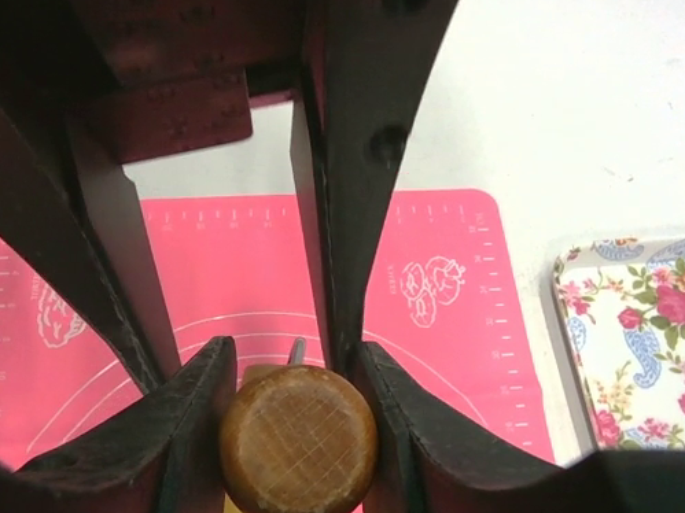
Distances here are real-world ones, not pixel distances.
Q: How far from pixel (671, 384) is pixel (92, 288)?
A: 31.6 centimeters.
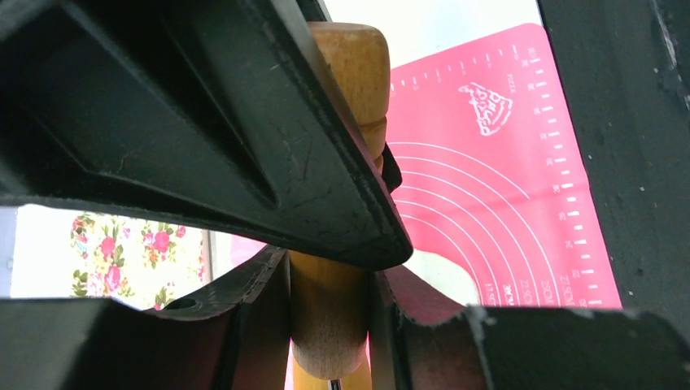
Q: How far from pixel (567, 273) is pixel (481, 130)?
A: 11.7 centimeters.
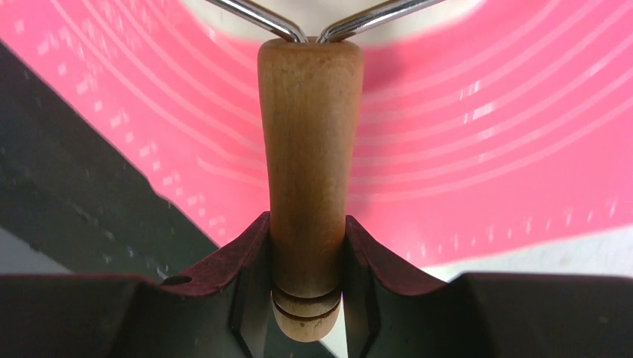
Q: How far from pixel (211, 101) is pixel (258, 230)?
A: 6.5 centimeters.
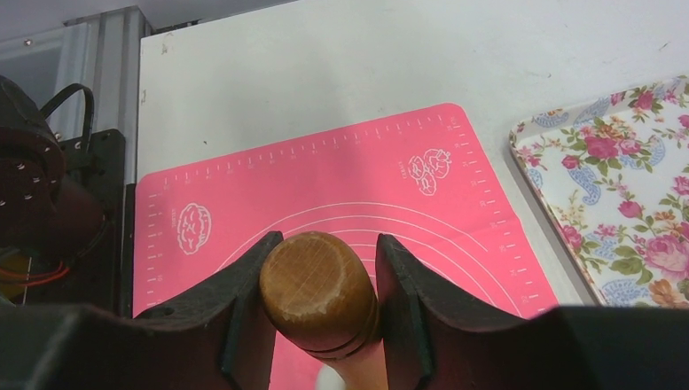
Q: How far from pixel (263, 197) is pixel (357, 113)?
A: 11.8 centimeters.
